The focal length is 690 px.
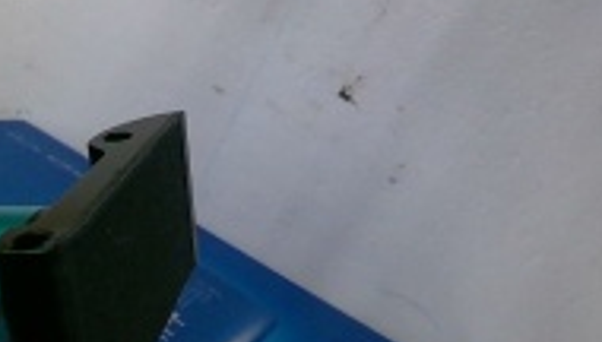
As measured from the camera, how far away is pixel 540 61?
0.929ft

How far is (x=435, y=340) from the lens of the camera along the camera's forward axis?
306 mm

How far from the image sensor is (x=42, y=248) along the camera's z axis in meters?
0.072

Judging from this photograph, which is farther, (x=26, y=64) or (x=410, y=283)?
(x=26, y=64)

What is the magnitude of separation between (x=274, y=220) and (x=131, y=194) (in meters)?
0.227

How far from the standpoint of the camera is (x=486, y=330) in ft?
0.986

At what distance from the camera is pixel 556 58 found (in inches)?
11.10

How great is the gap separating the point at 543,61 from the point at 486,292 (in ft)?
0.341

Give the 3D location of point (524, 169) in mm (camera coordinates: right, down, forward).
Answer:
(97, -1, 290)

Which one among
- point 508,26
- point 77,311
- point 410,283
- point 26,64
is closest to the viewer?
point 77,311

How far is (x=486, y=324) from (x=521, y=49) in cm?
12.2

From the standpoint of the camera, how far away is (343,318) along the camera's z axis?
0.999ft

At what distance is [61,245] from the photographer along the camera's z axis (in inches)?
2.85

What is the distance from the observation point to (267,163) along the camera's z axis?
1.026 feet

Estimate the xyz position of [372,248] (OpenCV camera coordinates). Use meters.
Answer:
(0.033, 0.034, 0.307)

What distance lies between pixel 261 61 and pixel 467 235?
0.392 ft

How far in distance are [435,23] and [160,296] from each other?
0.222 metres

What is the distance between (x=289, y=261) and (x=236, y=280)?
3.6cm

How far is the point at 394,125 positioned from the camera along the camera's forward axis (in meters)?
0.299

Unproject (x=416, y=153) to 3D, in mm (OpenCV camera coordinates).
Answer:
(51, -8, 299)

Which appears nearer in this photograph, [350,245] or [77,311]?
[77,311]

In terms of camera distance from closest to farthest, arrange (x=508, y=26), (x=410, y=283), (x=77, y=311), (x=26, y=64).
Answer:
(x=77, y=311)
(x=508, y=26)
(x=410, y=283)
(x=26, y=64)

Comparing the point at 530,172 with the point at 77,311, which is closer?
the point at 77,311
